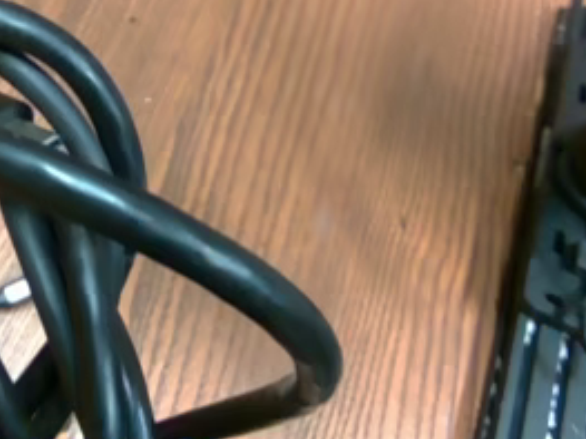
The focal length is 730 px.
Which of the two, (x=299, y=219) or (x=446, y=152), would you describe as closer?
(x=299, y=219)

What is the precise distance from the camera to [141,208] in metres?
0.077

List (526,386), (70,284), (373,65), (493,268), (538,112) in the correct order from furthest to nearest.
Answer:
1. (538,112)
2. (373,65)
3. (493,268)
4. (526,386)
5. (70,284)

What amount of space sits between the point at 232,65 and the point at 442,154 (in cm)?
13.8

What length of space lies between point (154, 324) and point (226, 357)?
3.9cm

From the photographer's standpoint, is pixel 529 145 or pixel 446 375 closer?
pixel 446 375

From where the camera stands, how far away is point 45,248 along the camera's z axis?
0.081 m

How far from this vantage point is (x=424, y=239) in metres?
0.434

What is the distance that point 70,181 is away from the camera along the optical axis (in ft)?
0.242

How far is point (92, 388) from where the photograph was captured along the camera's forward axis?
3.27 inches

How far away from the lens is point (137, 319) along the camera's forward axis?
348 millimetres

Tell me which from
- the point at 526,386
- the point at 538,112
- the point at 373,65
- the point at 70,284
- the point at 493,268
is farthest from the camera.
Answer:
the point at 538,112

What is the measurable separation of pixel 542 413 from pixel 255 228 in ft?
0.558

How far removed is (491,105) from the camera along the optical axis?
497mm

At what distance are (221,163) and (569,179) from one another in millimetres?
193

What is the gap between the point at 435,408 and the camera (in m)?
0.392

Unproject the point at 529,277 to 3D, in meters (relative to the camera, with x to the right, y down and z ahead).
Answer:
(0.122, 0.031, 0.417)

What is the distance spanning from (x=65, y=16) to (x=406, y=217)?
0.747 ft

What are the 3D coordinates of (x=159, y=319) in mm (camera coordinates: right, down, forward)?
(-66, 50, 353)

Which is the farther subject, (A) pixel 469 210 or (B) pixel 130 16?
(A) pixel 469 210

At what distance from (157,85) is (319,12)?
128 mm

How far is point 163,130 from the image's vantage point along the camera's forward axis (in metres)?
0.399

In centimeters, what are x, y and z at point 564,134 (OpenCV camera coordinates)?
(15.4, -4.9, 46.3)
